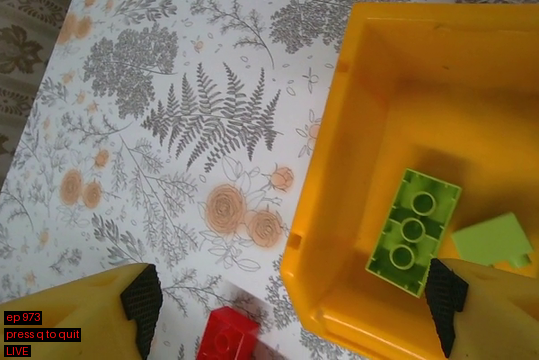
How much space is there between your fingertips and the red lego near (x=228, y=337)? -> The fingertips are 18cm from the red lego near (x=228, y=337).
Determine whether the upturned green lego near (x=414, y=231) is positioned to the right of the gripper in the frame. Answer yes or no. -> Yes
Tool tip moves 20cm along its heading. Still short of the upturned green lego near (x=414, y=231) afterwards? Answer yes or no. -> No
